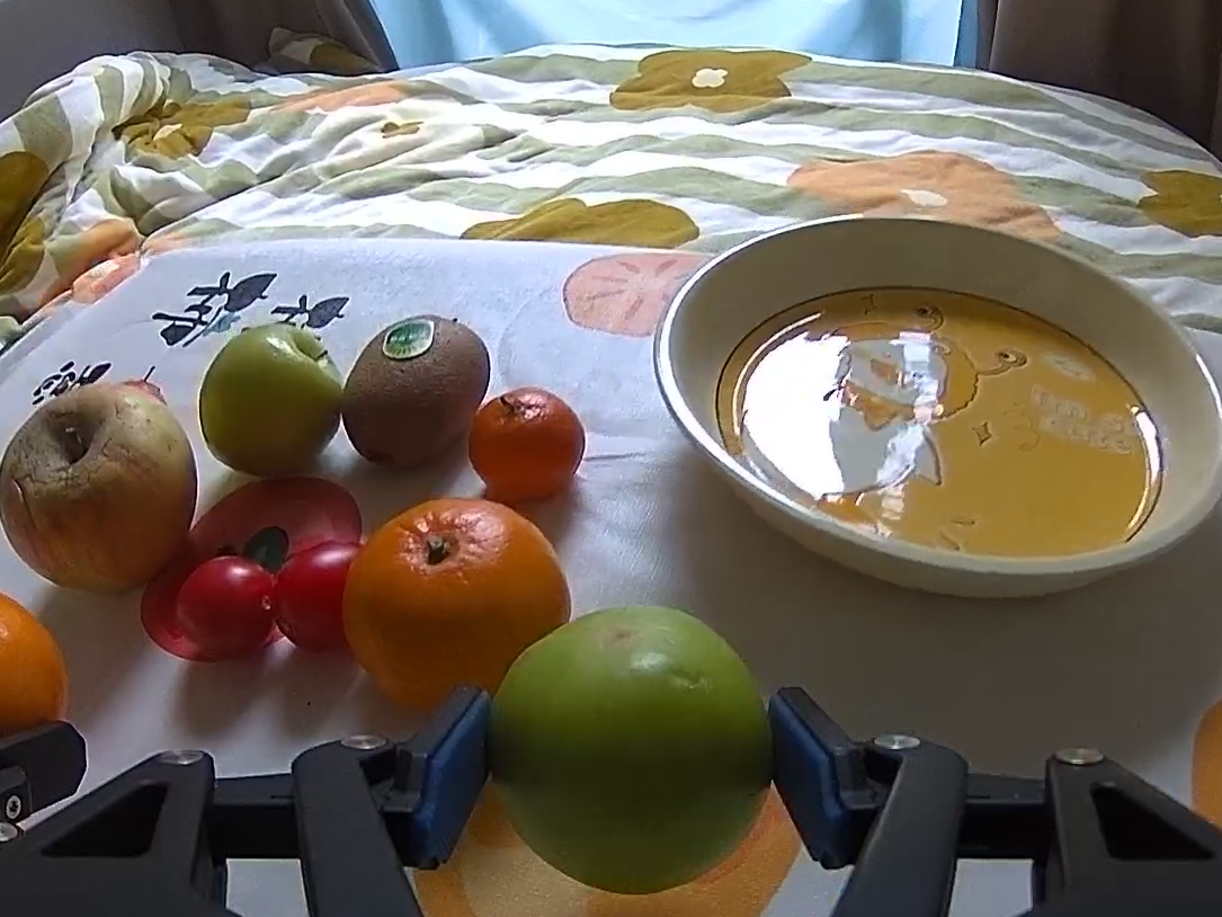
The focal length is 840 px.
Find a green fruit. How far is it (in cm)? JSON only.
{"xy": [633, 749], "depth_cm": 12.0}
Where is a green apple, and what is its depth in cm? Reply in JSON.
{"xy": [270, 393], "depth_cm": 26.7}
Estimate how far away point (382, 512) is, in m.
0.275
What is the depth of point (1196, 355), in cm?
24.4
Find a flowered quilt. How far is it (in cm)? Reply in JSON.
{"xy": [126, 160], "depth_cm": 103.1}
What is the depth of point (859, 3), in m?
1.314
